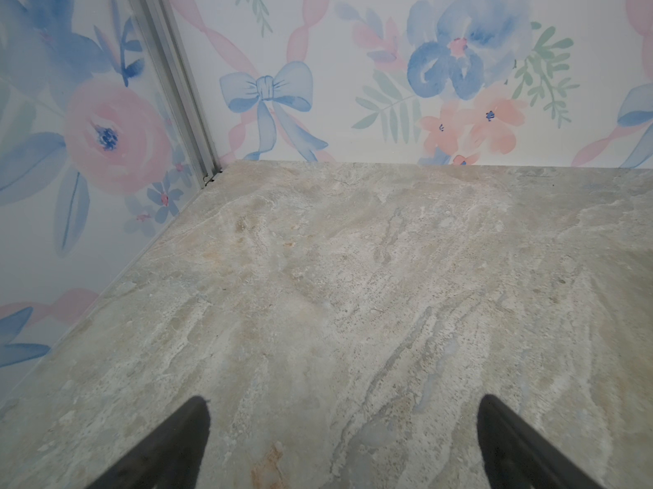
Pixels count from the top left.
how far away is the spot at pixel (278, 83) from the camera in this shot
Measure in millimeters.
The spot at pixel (278, 83) sits about 416 mm away.
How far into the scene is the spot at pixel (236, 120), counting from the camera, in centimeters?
I'd say 45.7 cm.
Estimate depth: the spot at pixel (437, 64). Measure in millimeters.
The spot at pixel (437, 64) sits about 367 mm away.
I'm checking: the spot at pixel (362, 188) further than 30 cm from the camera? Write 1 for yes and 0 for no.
1
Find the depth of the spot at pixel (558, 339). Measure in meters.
That's 0.193 m.
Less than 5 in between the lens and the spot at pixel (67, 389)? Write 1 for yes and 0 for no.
0
